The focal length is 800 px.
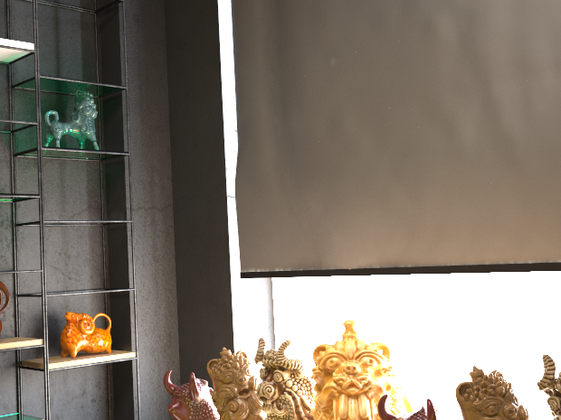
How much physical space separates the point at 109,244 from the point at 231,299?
738 millimetres

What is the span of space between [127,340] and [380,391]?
187cm

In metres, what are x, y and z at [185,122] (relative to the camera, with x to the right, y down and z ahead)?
(-0.50, -0.46, 4.16)

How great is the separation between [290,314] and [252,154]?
0.91 m

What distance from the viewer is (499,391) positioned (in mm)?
2190

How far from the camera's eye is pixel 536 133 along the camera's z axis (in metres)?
2.79

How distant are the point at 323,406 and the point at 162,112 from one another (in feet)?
7.17

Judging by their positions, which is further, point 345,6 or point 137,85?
point 137,85

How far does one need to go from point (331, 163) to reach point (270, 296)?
97cm

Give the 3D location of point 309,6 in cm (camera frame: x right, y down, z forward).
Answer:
(13, -89, 351)

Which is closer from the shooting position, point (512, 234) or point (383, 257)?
point (512, 234)

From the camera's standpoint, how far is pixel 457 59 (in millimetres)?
3023

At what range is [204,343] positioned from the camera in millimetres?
4043

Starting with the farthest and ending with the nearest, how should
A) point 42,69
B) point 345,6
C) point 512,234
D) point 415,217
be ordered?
1. point 42,69
2. point 345,6
3. point 415,217
4. point 512,234

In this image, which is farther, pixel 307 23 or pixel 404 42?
pixel 307 23

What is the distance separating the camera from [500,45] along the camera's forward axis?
2.90 m

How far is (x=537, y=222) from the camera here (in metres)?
2.79

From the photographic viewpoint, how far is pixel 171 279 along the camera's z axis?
4.19m

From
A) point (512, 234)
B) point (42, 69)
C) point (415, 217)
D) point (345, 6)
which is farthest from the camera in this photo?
point (42, 69)

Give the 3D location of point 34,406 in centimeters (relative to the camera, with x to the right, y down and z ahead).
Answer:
(-117, 94, 379)

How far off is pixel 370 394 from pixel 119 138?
7.05 ft

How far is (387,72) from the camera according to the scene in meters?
3.24

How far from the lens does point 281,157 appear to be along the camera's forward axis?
3680 millimetres
